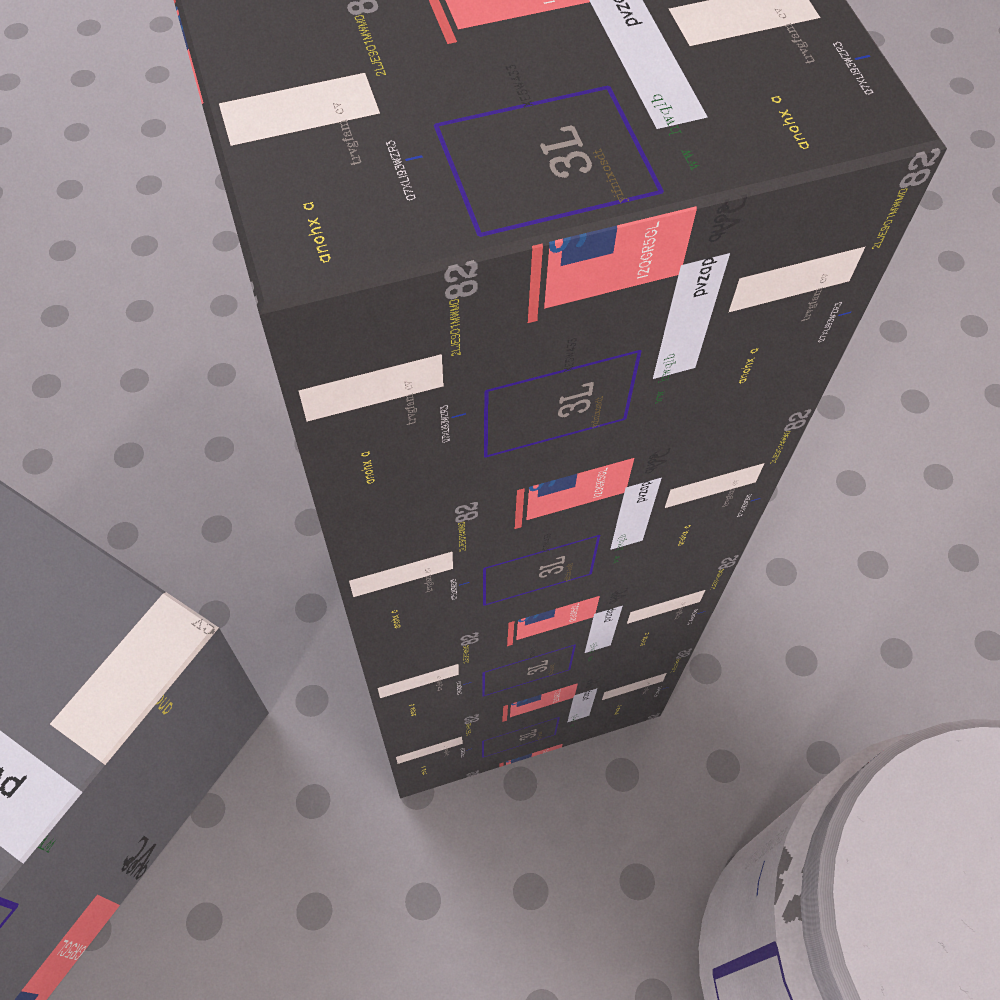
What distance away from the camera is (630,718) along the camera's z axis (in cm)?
29.1

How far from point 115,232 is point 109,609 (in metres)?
0.181

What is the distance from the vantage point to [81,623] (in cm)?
24.0

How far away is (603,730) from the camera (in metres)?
0.293

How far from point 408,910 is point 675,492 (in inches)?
6.13

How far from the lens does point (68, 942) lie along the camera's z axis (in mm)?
258

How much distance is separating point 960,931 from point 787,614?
14.1cm

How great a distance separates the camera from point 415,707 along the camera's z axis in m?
0.224

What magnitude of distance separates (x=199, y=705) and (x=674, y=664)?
0.110 metres

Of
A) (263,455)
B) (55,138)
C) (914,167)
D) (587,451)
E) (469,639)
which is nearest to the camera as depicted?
(914,167)

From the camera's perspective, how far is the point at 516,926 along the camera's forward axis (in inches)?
10.81

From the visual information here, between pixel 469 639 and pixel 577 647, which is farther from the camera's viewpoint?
pixel 577 647

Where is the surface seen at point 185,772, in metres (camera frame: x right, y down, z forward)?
(-0.076, 0.066, 0.267)

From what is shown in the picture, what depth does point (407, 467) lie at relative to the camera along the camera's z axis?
0.138 meters

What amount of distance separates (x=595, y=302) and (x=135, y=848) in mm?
203

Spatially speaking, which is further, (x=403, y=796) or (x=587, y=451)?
(x=403, y=796)

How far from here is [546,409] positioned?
137mm

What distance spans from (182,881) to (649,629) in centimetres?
14.0

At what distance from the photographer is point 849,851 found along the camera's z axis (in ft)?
0.603

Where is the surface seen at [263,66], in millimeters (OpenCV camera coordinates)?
(-25, -46, 118)

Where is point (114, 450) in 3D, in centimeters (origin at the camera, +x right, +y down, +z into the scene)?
(-11.7, -1.5, 33.5)

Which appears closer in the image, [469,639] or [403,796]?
[469,639]

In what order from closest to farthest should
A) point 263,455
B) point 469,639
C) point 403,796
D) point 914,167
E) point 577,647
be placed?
point 914,167 < point 469,639 < point 577,647 < point 403,796 < point 263,455
